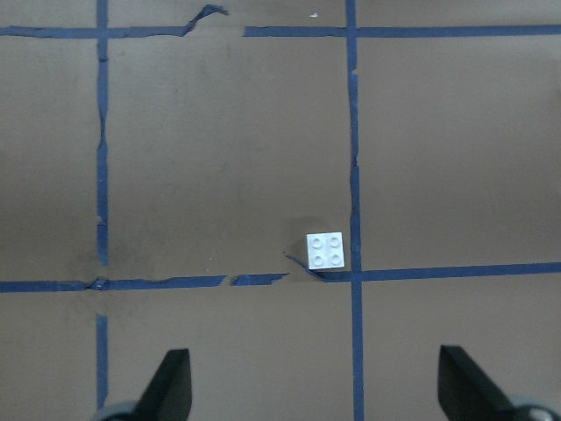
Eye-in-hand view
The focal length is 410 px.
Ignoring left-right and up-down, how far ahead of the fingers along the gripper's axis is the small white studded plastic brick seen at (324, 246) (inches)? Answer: 8.1 inches
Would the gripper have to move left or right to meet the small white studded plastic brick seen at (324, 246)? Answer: Right
